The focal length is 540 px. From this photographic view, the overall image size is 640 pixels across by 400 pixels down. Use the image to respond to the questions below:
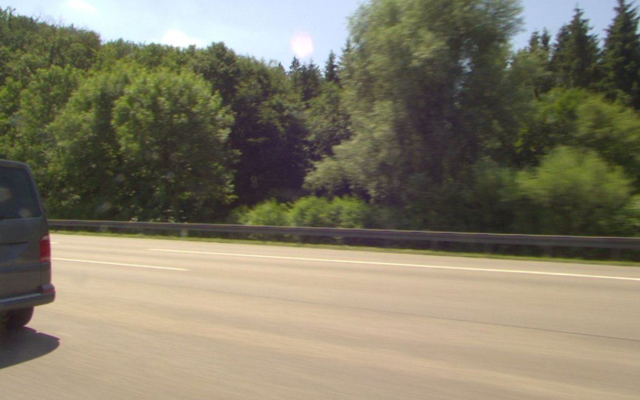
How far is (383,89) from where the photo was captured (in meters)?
26.8

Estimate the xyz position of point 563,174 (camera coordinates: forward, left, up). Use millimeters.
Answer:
(21252, -9904, 1022)

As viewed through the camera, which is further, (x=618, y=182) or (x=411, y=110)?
(x=411, y=110)

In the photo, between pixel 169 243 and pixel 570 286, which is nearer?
pixel 570 286

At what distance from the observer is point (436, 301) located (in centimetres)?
814

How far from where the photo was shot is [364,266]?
43.9 feet

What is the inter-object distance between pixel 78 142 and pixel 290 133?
59.4 feet

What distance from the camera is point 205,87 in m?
39.8

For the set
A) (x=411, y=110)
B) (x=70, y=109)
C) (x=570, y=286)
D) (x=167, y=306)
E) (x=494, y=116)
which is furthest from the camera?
(x=70, y=109)

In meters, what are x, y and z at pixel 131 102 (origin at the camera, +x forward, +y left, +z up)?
(33.76, 11.55, 5.77)

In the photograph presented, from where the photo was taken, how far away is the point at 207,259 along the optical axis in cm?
1526

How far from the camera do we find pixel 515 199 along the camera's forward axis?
885 inches

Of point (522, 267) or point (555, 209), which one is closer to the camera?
point (522, 267)

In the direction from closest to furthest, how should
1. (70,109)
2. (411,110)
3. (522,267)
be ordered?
(522,267), (411,110), (70,109)

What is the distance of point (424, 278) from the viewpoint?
1097 cm

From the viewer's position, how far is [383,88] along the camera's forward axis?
30052mm

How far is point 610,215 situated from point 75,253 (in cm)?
2119

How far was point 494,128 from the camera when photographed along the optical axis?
31.7 meters

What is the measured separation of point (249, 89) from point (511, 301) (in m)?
46.6

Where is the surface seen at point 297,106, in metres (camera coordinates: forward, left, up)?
(50.79, 2.12, 8.50)

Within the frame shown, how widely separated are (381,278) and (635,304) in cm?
468

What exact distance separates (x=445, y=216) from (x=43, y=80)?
122 ft

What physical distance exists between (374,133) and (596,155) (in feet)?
35.2
